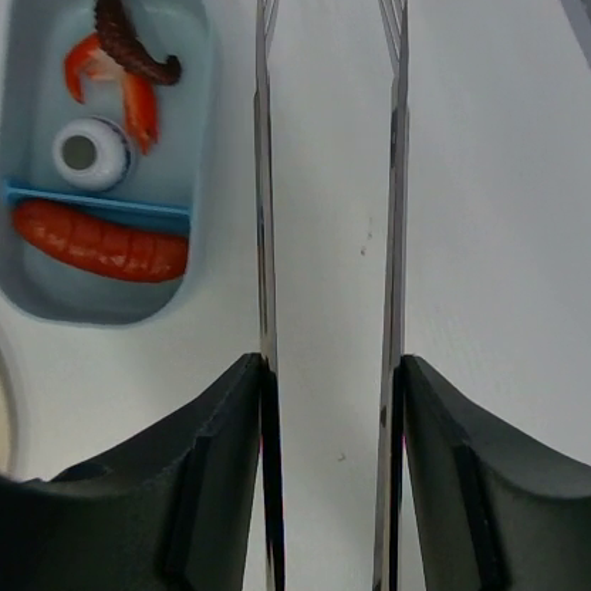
Input: Which way, left or right, should you tell someone standing in front of the camera and facing it to turn so the red sausage at 94,245 is straight ahead?
Output: Right.
Input: Using clock directions with 12 straight ahead, is the red sausage at 94,245 nearer 3 o'clock or 9 o'clock for someone in front of the camera facing it?
Output: 3 o'clock.
